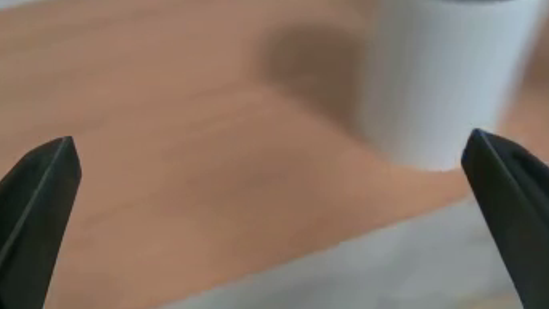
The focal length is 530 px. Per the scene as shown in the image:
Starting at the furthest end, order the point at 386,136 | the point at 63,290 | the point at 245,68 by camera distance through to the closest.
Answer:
the point at 245,68, the point at 386,136, the point at 63,290

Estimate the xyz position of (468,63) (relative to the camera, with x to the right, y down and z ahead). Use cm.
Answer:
(15.9, -7.5, 44.5)

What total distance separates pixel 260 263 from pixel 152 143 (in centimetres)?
19.5

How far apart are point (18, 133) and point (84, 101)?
85 mm

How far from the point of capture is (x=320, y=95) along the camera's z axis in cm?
62.7

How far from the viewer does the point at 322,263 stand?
0.53m

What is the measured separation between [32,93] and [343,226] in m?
0.42

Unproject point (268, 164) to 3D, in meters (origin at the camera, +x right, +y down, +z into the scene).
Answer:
(-0.008, 0.010, 0.548)

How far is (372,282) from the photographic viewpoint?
63.3 cm

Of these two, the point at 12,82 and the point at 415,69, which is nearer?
the point at 415,69

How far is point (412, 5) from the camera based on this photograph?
429 mm

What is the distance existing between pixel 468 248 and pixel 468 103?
11.44 inches

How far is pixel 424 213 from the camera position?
513 mm

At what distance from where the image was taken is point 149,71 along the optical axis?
0.66m

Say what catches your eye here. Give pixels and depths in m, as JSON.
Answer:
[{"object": "holder", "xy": [447, 40], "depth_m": 0.433}]

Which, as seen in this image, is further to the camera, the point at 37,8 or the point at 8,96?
the point at 37,8

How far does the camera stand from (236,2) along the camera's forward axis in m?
0.78

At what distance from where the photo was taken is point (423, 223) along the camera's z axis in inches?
22.10
